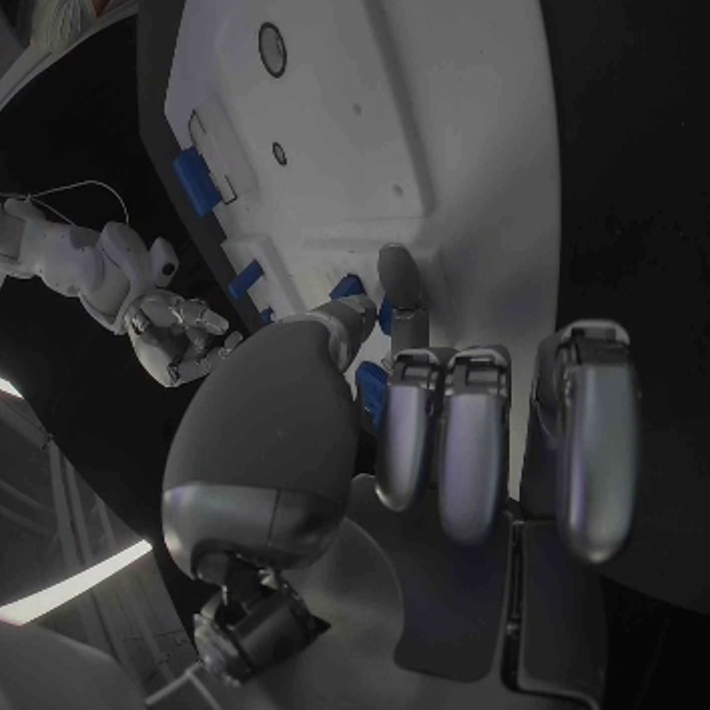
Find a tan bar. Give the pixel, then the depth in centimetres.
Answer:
tan bar not found
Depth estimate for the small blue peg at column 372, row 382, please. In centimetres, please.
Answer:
23.3
